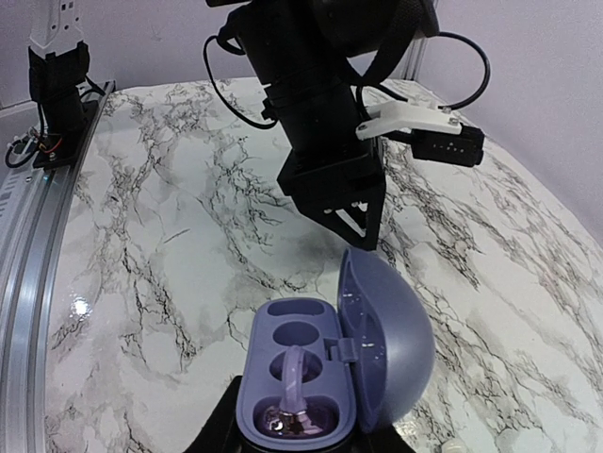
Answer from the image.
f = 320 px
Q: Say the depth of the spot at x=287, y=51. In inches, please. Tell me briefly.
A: The spot at x=287, y=51 sits 7.1 inches from the camera.
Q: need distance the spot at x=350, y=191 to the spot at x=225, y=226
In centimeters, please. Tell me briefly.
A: The distance of the spot at x=350, y=191 from the spot at x=225, y=226 is about 13.7 centimeters.
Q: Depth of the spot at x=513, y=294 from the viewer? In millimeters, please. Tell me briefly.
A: Relative to the camera, the spot at x=513, y=294 sits at a depth of 277 millimeters.
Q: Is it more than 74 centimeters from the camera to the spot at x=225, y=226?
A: No
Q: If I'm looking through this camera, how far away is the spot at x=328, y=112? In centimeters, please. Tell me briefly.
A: Looking through the camera, the spot at x=328, y=112 is about 20.3 centimeters away.
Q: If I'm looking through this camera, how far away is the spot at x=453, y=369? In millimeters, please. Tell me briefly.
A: Seen from the camera, the spot at x=453, y=369 lies at a depth of 219 millimeters.
